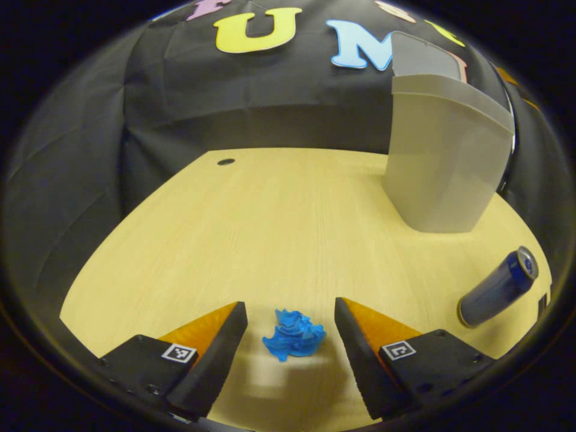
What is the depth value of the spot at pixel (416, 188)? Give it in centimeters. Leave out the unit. 26.3
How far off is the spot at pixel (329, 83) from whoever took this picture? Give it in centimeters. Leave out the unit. 50.5
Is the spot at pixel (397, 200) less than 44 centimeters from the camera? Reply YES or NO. YES.
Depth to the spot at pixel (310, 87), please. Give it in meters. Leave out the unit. 0.527
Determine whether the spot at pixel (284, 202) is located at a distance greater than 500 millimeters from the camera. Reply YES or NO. NO.
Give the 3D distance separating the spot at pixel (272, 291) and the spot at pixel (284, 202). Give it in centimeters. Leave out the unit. 20.8
